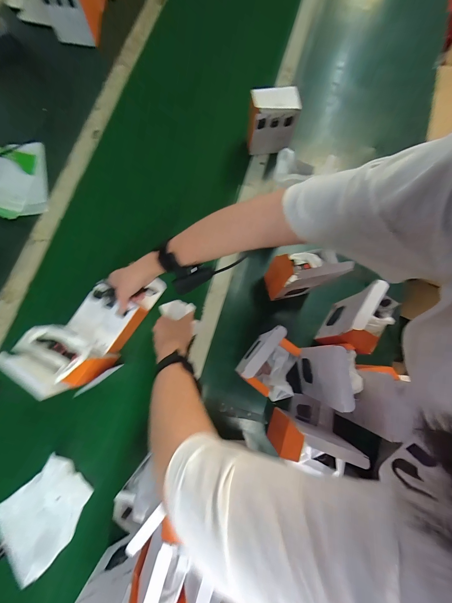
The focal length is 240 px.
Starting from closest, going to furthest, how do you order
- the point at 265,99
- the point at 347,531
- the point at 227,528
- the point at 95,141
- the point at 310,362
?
the point at 347,531
the point at 227,528
the point at 310,362
the point at 265,99
the point at 95,141

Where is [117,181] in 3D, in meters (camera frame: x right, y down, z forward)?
(-0.371, -0.404, 0.822)

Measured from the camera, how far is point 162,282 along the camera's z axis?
528 millimetres

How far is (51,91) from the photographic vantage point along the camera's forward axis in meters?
0.731

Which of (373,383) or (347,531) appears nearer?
(347,531)

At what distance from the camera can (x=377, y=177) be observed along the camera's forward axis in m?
0.205

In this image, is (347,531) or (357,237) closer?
(347,531)

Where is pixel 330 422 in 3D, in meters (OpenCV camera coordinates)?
(0.211, 0.248, 0.487)

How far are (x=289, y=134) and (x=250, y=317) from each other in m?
0.444

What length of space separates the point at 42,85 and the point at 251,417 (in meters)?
1.084

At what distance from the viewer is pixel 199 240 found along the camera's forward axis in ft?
1.090

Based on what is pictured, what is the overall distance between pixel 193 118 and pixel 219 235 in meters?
0.443

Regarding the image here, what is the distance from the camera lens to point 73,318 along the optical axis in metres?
0.463

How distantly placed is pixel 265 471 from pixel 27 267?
2.138ft

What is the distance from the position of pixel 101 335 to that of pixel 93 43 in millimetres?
818

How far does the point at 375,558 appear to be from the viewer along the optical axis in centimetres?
9.3

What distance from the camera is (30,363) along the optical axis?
37.7 centimetres

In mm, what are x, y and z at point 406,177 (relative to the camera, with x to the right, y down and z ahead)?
(137, -93, 189)

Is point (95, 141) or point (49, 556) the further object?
point (95, 141)

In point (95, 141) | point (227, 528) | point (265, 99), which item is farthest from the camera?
point (95, 141)

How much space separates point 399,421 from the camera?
34.3cm

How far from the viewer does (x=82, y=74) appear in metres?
0.726

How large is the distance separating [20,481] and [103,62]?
1.112 metres
